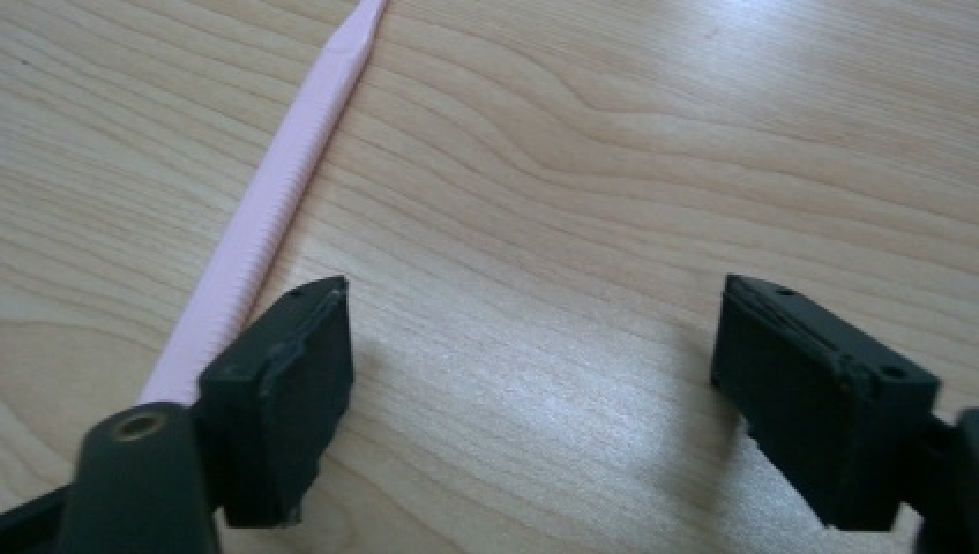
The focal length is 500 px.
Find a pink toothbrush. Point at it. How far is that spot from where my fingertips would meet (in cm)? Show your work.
Where the fingertips would meet: at (528, 305), depth ~ 11.2 cm
Pink toothbrush: at (218, 305), depth ~ 11.1 cm
Forward = object depth - fingertip depth = 11.1 - 11.2 = -0.1 cm
Right of the fingertips ~ -6.9 cm
Down from the fingertips ~ 0.0 cm
Distance = sqrt(forward**2 + right**2 + down**2) = sqrt((-0.1)**2 + (-6.9)**2 + 0.0**2) = 6.9 cm
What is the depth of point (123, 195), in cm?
12.9
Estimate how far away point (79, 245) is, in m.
0.12
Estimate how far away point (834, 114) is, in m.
0.14
